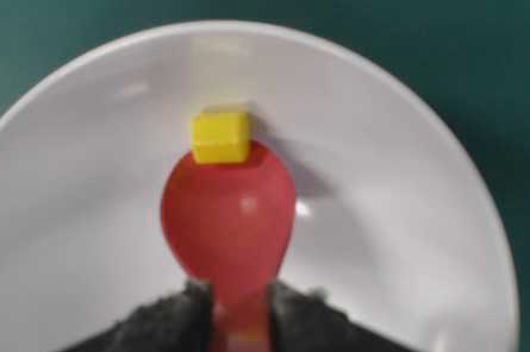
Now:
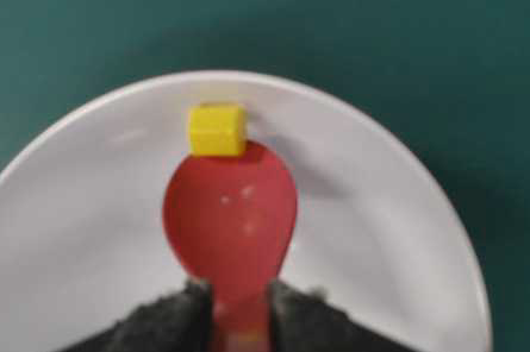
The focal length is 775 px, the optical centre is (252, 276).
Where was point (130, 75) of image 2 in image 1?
[128, 13]
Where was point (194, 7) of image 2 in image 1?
out of view
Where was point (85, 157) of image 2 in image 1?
[79, 114]
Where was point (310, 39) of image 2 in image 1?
out of view
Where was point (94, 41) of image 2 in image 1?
out of view
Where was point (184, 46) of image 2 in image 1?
out of view
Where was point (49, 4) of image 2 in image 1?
out of view
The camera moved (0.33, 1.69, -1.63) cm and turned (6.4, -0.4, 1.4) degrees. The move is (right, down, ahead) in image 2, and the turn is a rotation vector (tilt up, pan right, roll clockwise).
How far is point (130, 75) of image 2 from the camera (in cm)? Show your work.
Same point in image 1: (128, 13)
Lens distortion: small
Corrected for the turn = (128, 13) rotated by (-6.4, 0.4, -1.4) degrees = (132, 110)
Parallax in y = 110 - 75 = 35 px
Pixels from centre = 110 - 276 = -166 px
Depth = (focal length * move down - pixels from centre * move ahead) / parallax = (775 * 1.69 - (-166) * (-1.63)) / 35 = (1309.75 - 270.58) / 35 = 1039.17 / 35 = 29.7 cm
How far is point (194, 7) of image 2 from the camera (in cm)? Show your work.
Same point in image 1: out of view, so can't triangulate
Depth by eye: about 30.3 cm
